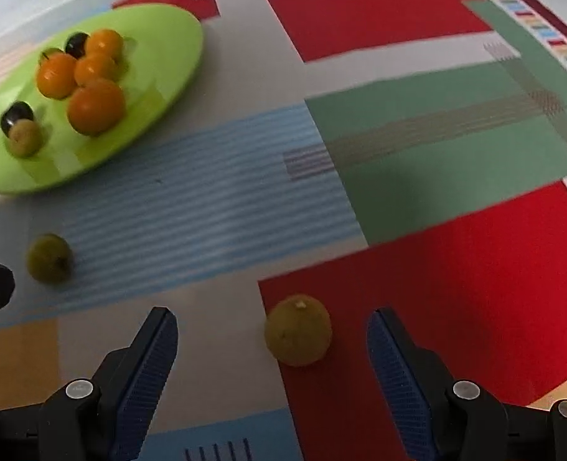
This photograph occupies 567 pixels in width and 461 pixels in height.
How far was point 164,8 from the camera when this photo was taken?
0.942ft

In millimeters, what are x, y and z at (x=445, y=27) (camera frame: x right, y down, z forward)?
(135, -165, 263)

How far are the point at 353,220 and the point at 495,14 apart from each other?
266mm

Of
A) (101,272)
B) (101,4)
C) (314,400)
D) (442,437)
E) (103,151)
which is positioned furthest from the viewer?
(101,4)

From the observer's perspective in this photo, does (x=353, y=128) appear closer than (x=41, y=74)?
Yes

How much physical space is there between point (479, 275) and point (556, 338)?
53 millimetres

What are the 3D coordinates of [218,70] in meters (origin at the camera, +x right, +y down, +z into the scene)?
(-0.047, -0.117, 0.260)

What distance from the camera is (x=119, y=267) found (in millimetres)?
190

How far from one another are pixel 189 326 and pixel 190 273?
2.7cm

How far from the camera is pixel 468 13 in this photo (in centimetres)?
27.4

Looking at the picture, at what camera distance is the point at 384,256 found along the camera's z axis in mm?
177

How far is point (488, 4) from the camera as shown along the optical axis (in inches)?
11.11

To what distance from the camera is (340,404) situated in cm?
14.7

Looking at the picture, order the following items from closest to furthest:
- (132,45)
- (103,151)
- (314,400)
(314,400) < (103,151) < (132,45)

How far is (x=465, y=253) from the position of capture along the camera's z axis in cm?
17.3

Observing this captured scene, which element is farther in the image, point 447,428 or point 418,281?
point 418,281

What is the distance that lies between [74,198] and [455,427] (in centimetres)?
23.4

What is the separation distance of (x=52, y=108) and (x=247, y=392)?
0.266 m

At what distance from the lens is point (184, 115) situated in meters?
0.240

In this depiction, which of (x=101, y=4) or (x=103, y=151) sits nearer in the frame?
(x=103, y=151)

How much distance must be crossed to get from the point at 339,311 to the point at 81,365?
0.129m

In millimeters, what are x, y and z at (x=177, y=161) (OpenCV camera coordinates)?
(-63, -41, 221)

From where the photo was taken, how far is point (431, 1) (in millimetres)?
286
